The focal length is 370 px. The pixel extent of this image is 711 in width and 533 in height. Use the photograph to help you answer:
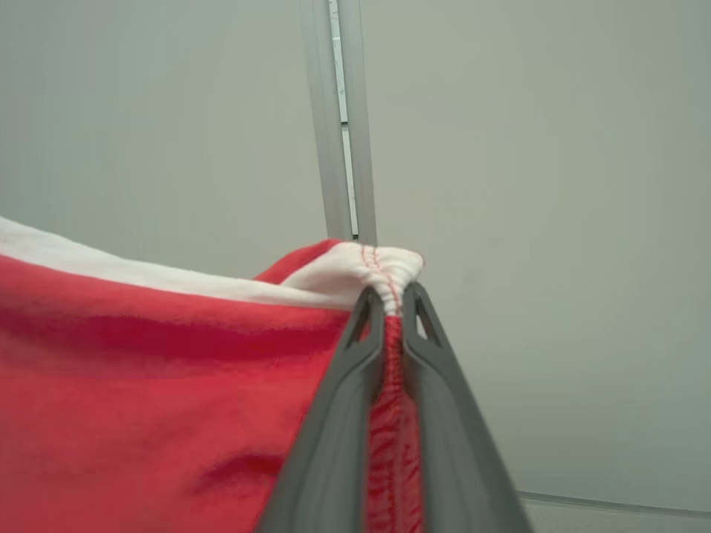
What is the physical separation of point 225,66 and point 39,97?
0.387m

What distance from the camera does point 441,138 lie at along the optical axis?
0.508m

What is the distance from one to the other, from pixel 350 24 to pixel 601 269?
492 millimetres

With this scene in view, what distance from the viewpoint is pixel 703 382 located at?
0.495 metres

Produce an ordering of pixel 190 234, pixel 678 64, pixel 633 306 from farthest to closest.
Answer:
pixel 190 234
pixel 633 306
pixel 678 64

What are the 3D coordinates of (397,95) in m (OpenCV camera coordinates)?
(0.060, -0.240, 0.509)

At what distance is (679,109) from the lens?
0.413 m

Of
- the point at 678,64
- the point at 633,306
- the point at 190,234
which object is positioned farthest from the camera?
the point at 190,234

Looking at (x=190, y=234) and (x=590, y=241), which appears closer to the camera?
(x=590, y=241)

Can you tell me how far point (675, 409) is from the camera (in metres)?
0.518

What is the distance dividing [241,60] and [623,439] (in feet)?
2.761

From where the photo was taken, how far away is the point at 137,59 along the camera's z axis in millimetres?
595

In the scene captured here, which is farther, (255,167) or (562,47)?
(255,167)

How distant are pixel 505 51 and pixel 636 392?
0.536 meters

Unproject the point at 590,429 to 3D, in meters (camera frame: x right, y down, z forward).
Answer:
(0.385, 0.268, 0.567)

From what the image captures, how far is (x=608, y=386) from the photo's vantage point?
53.8 centimetres

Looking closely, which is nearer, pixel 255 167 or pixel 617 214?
pixel 617 214

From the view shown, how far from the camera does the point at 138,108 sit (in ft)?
2.033

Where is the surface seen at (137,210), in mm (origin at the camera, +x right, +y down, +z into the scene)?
(-392, -101, 680)

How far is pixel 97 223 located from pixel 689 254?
97.8cm

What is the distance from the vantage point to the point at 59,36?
0.622 m

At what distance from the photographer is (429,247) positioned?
1.830 feet

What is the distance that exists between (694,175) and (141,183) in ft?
2.760
